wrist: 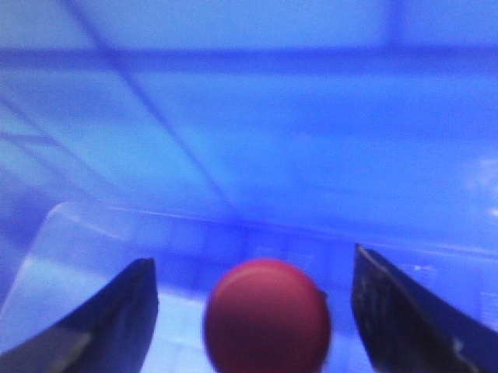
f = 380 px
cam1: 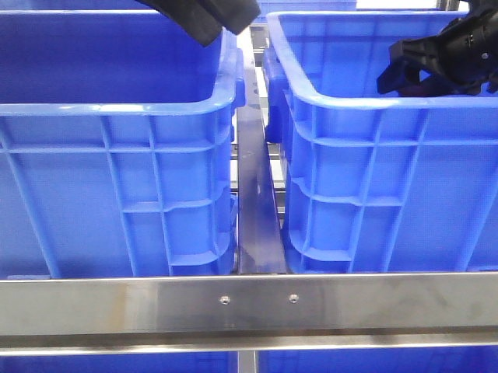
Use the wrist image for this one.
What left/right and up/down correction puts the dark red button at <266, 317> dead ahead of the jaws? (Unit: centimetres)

Right 0.3 centimeters, then down 0.4 centimeters

